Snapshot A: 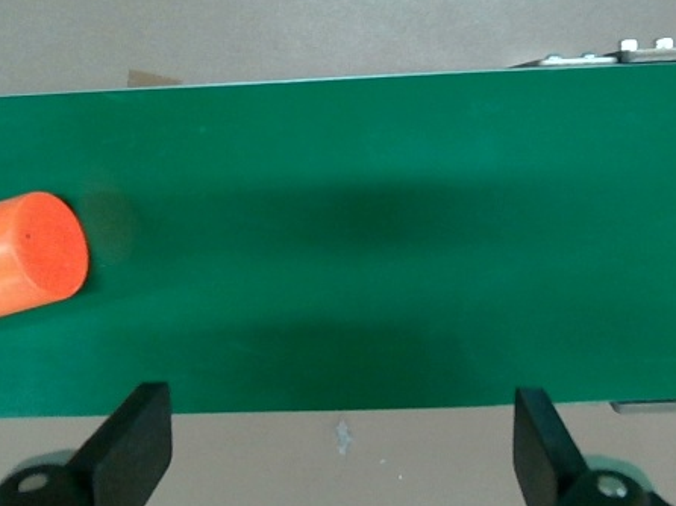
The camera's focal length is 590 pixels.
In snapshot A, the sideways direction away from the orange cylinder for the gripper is right.
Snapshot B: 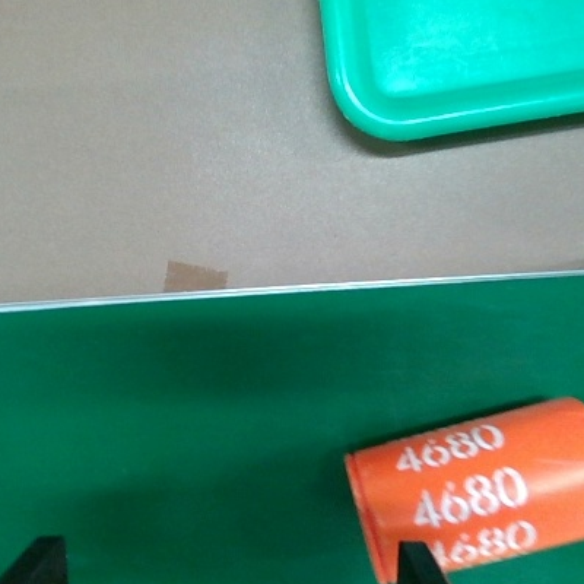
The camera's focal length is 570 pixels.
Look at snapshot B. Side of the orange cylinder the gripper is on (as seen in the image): left
